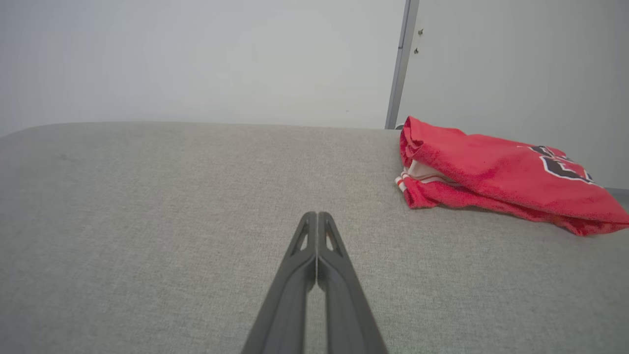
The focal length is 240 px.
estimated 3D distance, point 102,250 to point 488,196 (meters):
0.37
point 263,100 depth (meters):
0.61
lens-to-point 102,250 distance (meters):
0.22
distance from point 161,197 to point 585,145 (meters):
1.01
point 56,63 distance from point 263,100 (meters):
0.54
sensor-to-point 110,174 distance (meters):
0.31
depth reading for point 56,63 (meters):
0.58
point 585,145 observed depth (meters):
0.65
